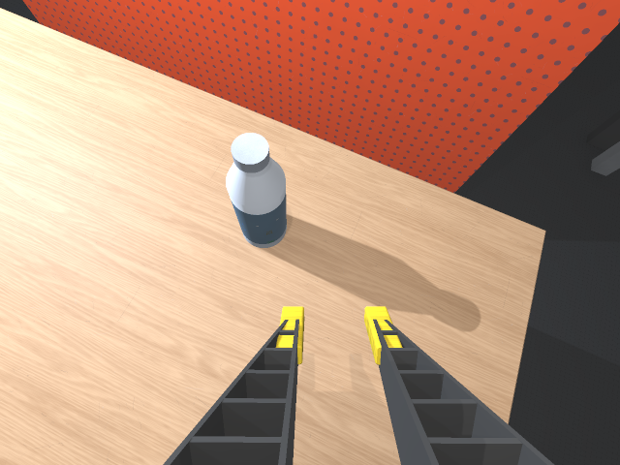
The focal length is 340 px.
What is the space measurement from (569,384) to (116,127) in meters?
1.558

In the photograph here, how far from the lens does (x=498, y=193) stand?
147.2 cm

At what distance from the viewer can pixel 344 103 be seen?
35.30 inches

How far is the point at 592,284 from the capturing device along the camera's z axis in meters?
1.345

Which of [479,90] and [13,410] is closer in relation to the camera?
[13,410]

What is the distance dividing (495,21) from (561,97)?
149.2cm

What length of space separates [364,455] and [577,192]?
1.667m

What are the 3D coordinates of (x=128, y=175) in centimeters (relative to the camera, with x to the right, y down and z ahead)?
(-23.6, -7.4, 44.0)

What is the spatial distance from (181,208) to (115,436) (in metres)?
0.252

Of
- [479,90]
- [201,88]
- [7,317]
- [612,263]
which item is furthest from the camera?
[612,263]

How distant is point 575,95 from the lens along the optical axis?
5.599 feet

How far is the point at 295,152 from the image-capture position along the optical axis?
0.467 metres

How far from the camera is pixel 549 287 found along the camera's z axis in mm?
1330

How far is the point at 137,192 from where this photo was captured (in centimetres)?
43.2

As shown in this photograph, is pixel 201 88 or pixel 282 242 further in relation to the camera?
pixel 201 88

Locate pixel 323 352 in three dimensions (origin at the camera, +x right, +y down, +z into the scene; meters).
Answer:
(0.015, 0.133, 0.375)

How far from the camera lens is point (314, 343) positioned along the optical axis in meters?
0.378
